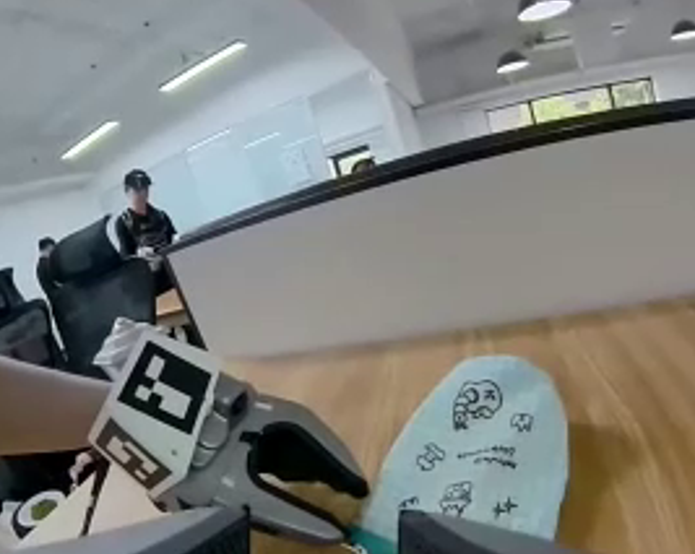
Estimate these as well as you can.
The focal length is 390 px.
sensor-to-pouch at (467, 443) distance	0.28m
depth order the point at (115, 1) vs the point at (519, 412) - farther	The point at (115, 1)
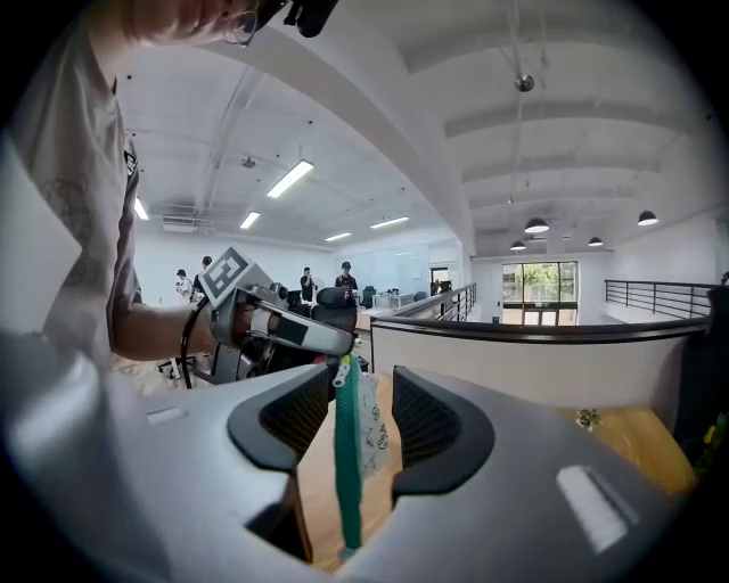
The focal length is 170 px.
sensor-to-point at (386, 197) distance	4.76m
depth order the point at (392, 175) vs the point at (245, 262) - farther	The point at (392, 175)
